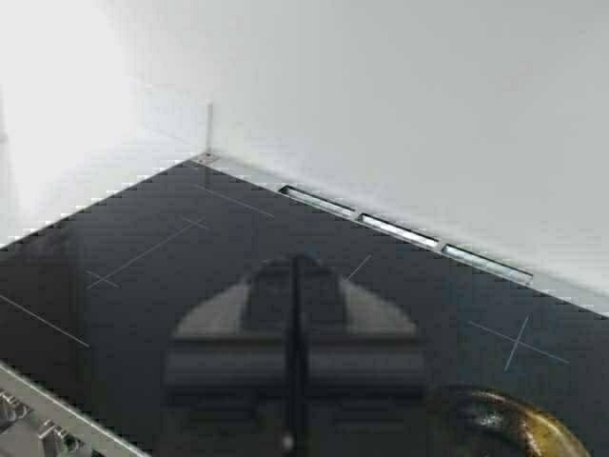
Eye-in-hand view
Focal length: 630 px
Query: Work out how far the spot at (387, 177) is from the camera's viewpoint. Use centimetres.
Result: about 90 cm
Query: Tell me the distance from the viewpoint to the spot at (66, 333). Use centimetres.
Result: about 63 cm
Query: For the spot at (384, 239) and the spot at (492, 356), how much farther from the camera is the first? Use centimetres.
Result: about 16 cm
Query: For the spot at (446, 320) and the spot at (48, 58), which is farther from the camera?
Result: the spot at (48, 58)
Query: Give me the range from the camera to the spot at (323, 179). Use centimetres.
Result: about 94 cm
Query: Between the spot at (323, 179) and the spot at (66, 333), what's the distance? Use centimetres.
Result: about 45 cm
